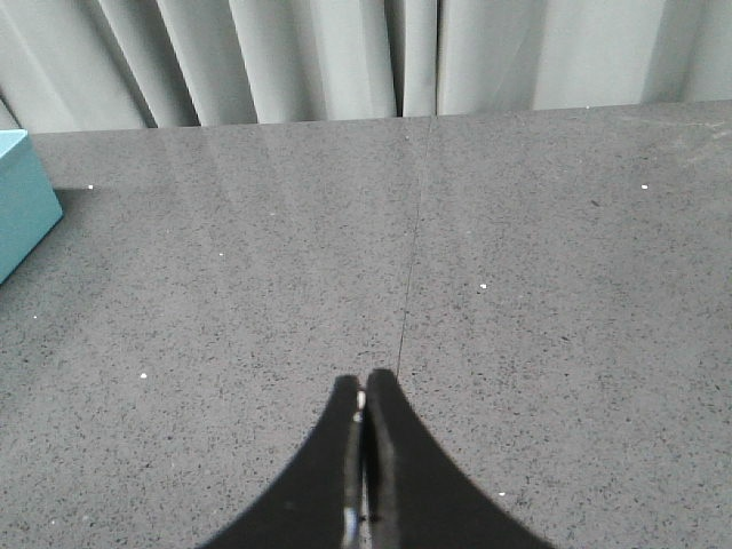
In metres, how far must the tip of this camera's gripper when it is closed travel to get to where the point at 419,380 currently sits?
0.306

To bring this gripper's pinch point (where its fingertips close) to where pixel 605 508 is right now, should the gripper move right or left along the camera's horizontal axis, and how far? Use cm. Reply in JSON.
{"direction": "right", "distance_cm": 13.9}

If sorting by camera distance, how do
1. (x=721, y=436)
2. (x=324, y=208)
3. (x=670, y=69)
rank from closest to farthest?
1. (x=721, y=436)
2. (x=324, y=208)
3. (x=670, y=69)

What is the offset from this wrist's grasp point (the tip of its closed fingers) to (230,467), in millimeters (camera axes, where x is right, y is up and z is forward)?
(-92, -107, 267)

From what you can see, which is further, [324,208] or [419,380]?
[324,208]

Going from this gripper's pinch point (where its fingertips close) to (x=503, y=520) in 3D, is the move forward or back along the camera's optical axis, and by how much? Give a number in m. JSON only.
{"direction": "back", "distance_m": 0.051}

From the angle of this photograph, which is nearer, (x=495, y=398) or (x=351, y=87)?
(x=495, y=398)

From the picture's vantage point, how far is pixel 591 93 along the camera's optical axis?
672 millimetres

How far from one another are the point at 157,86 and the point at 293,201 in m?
0.297

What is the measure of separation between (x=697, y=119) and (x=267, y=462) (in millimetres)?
568

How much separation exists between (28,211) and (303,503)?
24.55 inches

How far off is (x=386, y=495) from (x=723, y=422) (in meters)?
0.369

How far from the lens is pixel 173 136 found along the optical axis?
756 millimetres

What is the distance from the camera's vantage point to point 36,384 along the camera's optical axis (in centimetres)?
46.3

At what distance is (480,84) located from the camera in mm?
674

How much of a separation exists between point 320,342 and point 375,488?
36.9cm

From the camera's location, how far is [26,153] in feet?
1.899

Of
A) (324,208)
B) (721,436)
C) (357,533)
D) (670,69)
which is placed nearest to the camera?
(357,533)

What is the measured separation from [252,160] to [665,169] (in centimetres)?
45.0

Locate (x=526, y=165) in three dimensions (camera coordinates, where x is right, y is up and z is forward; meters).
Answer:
(0.174, 0.102, 0.599)

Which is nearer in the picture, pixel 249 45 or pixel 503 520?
pixel 503 520

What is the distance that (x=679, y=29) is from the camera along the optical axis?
60.9 cm

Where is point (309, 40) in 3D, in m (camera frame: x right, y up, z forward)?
(-0.064, 0.268, 0.687)

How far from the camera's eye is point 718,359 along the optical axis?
39.4 cm

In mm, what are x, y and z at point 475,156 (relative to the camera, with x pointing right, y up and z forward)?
(125, 117, 625)

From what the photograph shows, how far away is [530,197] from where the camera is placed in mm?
557

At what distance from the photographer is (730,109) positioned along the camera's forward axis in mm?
623
